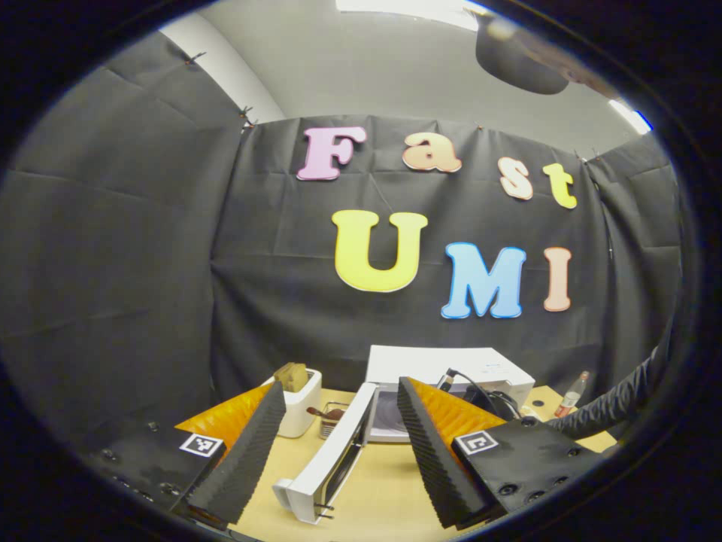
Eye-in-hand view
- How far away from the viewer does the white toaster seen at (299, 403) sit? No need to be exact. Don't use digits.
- Nineteen inches.
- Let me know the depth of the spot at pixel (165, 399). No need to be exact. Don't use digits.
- Twenty inches.
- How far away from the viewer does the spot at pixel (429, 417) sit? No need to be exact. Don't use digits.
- Four inches.
